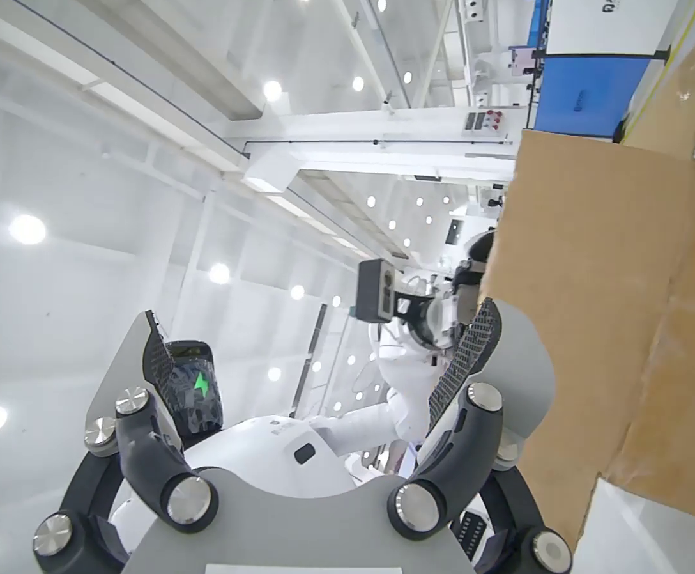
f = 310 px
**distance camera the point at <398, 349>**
46.3 cm

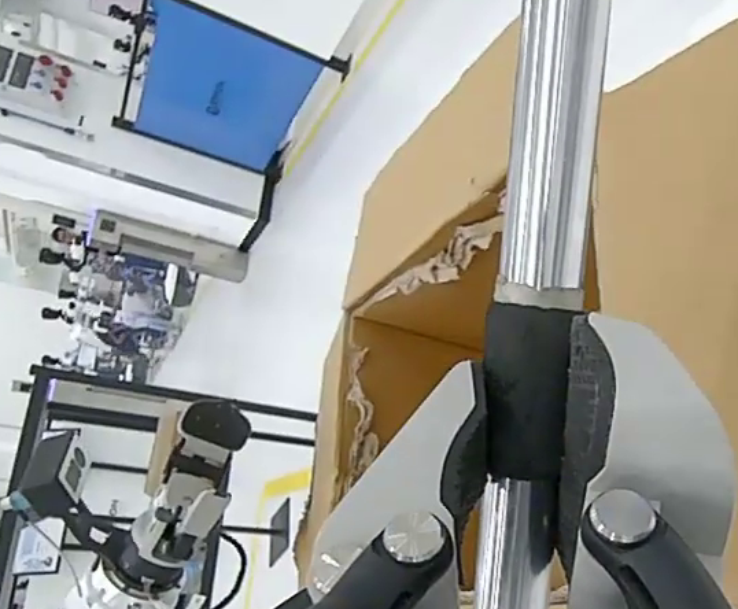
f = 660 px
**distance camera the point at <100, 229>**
463.4 cm

